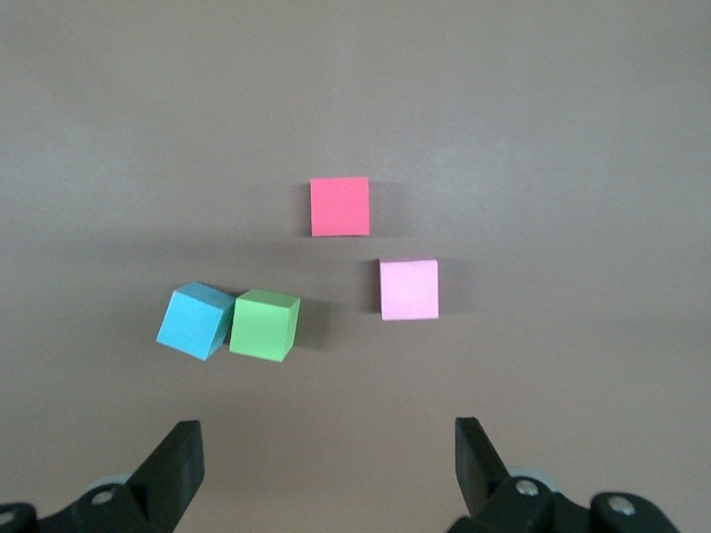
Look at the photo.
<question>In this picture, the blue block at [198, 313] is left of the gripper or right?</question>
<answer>Pretty sure it's left.</answer>
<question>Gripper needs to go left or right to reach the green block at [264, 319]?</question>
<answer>Left.</answer>
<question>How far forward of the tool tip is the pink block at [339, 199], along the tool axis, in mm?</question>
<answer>About 293 millimetres along the axis.</answer>
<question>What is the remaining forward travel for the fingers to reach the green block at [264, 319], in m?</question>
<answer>That'd be 0.291 metres.</answer>
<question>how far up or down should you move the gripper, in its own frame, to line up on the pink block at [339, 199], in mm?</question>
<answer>For the arm to point straight at the pink block at [339, 199], its up/down shift in the end effector's frame is 98 millimetres up.</answer>
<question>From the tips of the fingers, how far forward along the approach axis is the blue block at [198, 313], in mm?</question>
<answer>296 millimetres more.</answer>
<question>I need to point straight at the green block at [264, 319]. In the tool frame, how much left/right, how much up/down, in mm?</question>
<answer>It's 85 millimetres to the left and 28 millimetres down in the gripper's frame.</answer>
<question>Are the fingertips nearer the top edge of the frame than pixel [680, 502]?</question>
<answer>Yes.</answer>
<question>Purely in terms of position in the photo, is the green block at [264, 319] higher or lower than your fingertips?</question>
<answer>The green block at [264, 319] is higher in the photo.</answer>
